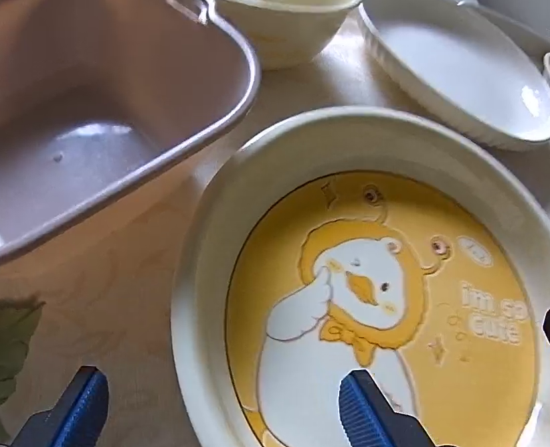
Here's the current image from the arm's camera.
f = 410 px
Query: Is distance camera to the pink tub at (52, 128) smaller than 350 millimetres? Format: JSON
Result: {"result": true}
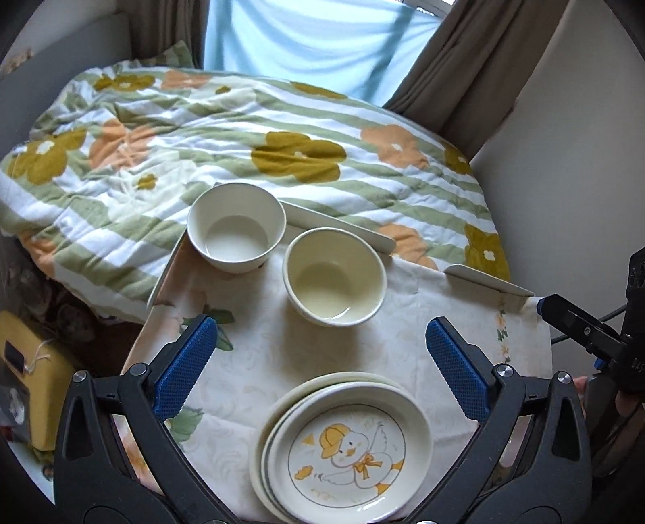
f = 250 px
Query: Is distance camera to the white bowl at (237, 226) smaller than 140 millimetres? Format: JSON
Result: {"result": false}
